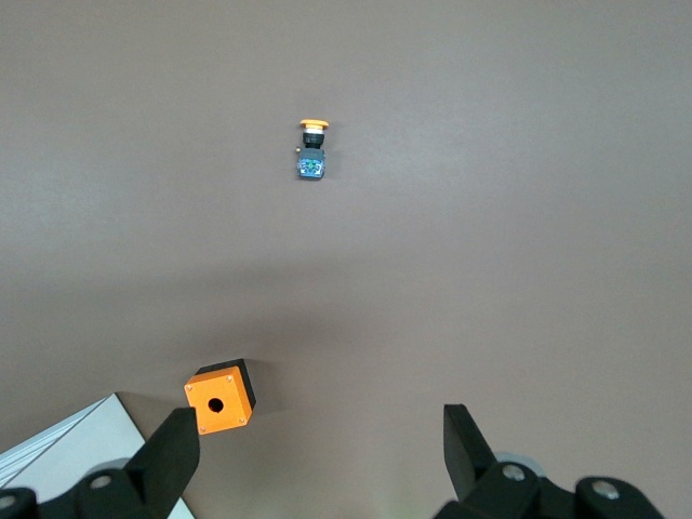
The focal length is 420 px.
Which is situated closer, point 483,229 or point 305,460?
point 483,229

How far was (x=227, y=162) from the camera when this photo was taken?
0.60 metres

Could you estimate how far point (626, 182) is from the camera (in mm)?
596

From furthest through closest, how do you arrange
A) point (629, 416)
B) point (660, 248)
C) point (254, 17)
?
point (629, 416)
point (660, 248)
point (254, 17)

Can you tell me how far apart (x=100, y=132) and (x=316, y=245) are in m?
0.35

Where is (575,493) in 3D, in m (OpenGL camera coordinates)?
(0.055, -0.057, -0.101)

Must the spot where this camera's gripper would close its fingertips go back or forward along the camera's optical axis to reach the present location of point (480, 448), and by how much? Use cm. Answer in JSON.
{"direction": "back", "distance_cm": 4.5}

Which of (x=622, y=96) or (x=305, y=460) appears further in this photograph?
(x=305, y=460)

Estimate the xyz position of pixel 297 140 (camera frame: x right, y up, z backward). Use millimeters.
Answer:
(-72, 171, -591)

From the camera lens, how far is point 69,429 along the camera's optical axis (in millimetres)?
542

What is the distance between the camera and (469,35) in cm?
56.8

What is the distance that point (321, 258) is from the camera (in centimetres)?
61.7

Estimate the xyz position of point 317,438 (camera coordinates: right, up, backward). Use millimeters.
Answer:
(-49, -280, -660)

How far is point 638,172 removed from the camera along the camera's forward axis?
0.59m

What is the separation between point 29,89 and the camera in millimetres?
582

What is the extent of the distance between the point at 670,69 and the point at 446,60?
1.020 feet

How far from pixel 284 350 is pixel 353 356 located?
0.10 metres

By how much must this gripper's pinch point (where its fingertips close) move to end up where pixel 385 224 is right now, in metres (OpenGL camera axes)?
(0.064, 0.113, -0.444)

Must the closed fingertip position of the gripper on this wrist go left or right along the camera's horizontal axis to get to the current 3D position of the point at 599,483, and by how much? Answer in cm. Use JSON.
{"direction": "right", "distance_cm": 6.9}

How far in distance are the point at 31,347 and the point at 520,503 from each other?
761mm

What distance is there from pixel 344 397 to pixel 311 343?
0.10 meters

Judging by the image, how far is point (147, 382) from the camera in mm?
646

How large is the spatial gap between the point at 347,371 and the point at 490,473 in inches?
21.57

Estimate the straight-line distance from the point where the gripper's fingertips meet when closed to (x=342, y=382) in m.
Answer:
0.50

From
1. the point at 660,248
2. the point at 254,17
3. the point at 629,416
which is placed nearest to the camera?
the point at 254,17

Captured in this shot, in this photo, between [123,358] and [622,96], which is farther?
[123,358]

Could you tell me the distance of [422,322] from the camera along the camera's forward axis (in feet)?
2.07
